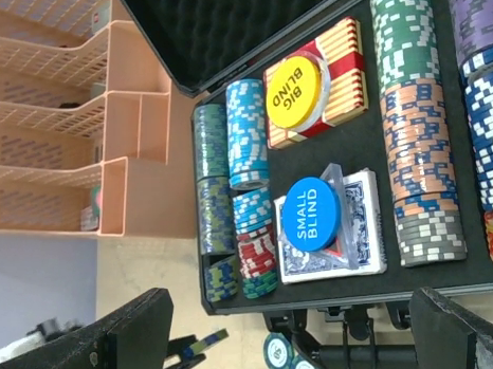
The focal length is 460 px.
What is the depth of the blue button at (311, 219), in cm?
30.2
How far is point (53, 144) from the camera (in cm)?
70.7
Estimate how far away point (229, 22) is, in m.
0.40
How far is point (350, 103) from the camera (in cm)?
30.2
